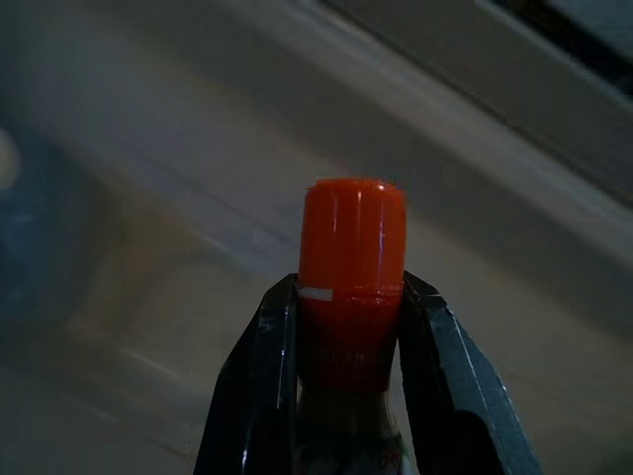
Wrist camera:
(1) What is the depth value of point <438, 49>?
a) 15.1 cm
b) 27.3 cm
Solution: a)
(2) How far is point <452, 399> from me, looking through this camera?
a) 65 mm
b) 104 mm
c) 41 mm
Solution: a)
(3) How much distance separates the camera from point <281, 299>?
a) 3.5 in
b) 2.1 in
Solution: a)
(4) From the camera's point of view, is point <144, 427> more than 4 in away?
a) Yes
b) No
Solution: a)
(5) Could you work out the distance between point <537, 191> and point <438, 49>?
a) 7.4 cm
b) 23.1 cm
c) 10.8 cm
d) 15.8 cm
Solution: a)
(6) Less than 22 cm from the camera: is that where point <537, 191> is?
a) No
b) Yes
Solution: b)
